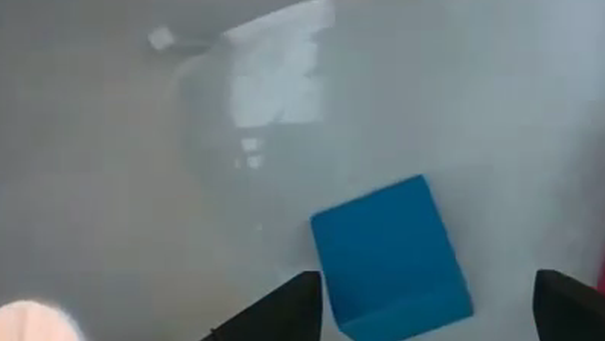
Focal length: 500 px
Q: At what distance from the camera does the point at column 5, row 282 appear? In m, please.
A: About 0.150 m
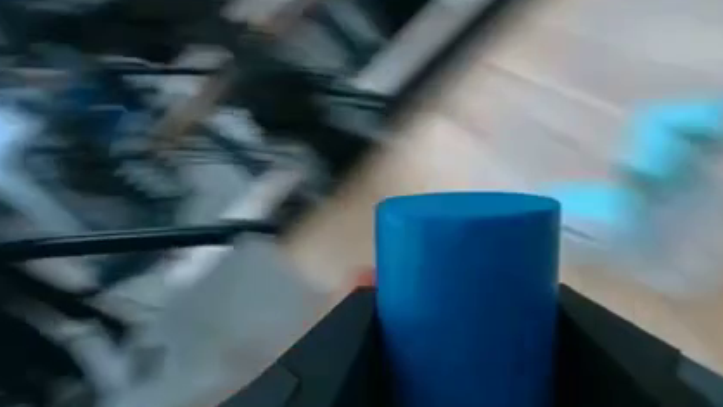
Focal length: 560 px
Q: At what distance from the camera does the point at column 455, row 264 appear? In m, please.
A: About 0.077 m
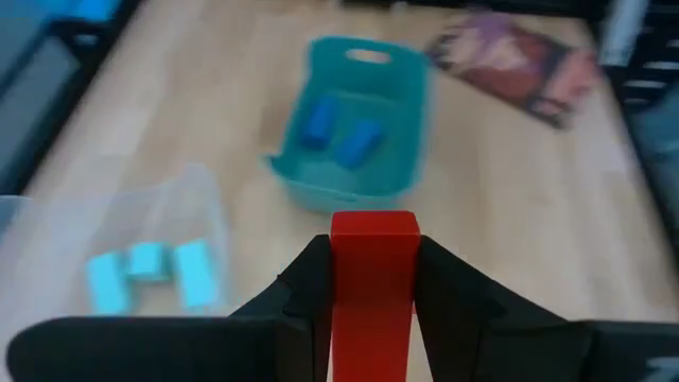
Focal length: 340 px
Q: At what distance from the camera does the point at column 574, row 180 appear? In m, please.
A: About 0.415 m
